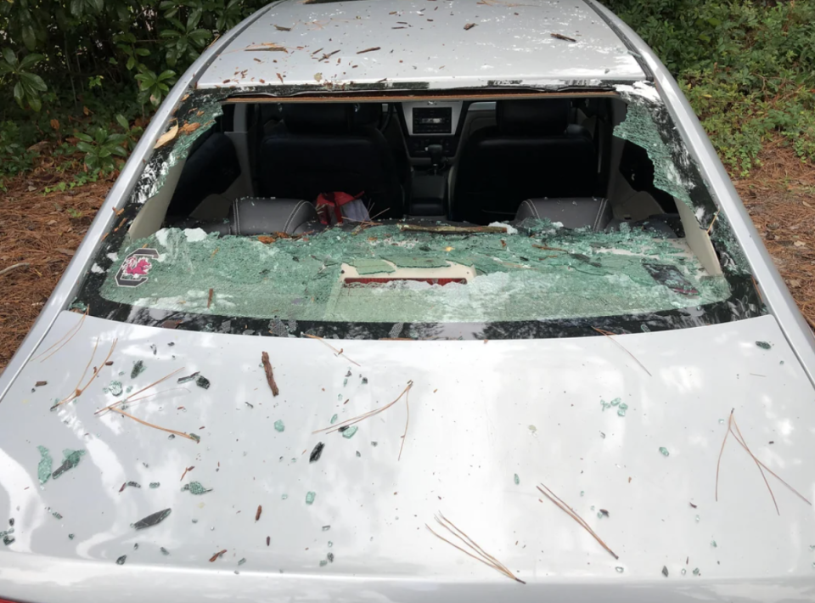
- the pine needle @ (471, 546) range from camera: 1.15 m.
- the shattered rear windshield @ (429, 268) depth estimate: 1.56 m.
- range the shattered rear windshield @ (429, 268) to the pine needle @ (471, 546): 0.57 m.
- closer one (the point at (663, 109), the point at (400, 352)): The point at (400, 352).
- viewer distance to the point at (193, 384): 1.33 m.
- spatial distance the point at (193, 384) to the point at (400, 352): 0.33 m.
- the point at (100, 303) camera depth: 1.47 m.
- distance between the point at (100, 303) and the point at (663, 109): 1.10 m.
